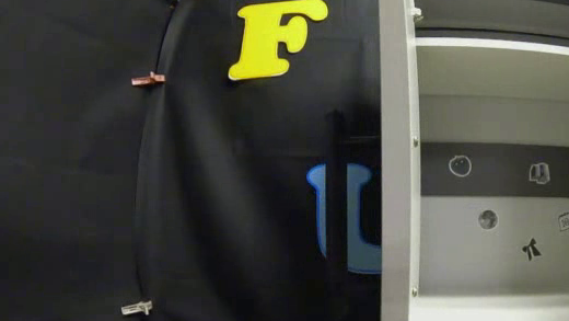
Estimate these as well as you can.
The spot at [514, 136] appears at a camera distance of 58.0 centimeters.
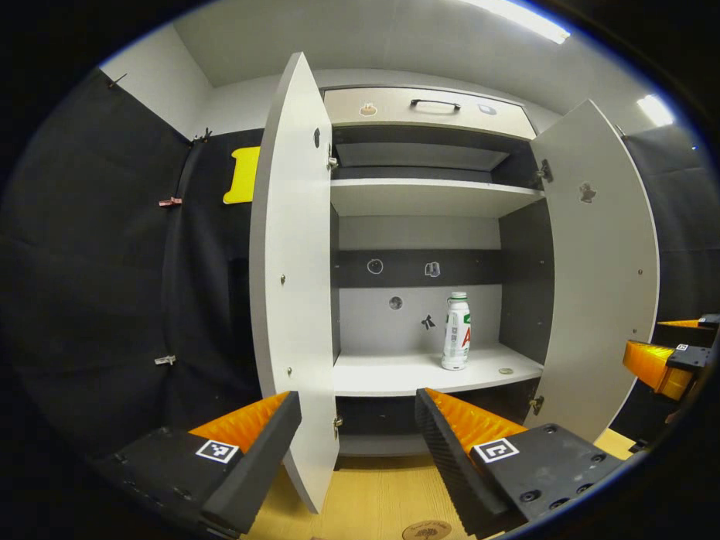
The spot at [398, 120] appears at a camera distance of 42.9 centimeters.
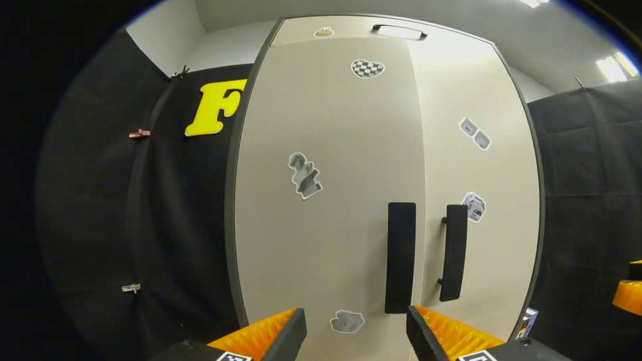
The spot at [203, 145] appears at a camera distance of 80.6 centimeters.
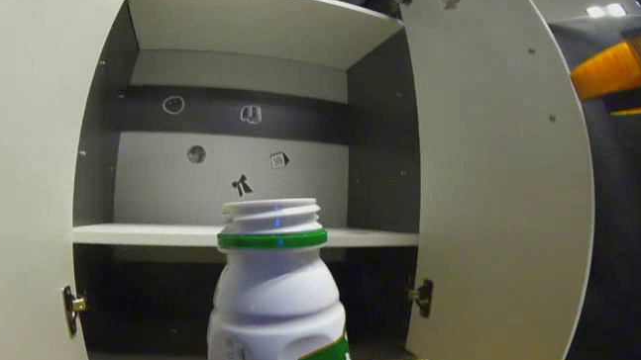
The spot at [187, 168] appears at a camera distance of 58.5 centimeters.
